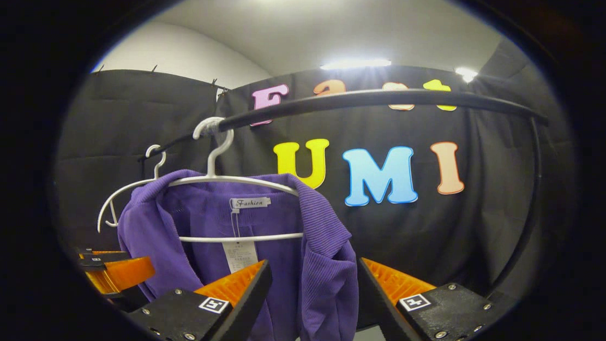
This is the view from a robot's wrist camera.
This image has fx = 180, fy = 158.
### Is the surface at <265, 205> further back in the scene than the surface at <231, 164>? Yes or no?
no

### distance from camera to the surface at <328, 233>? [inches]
~8.7 in

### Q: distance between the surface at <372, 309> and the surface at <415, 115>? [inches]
~39.5 in

